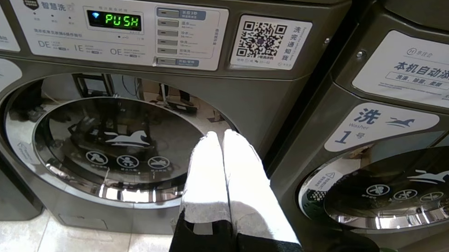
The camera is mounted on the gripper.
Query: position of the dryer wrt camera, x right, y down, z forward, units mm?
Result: [-221, -133, 478]
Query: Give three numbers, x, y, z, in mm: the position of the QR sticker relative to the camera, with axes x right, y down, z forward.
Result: [93, -168, 426]
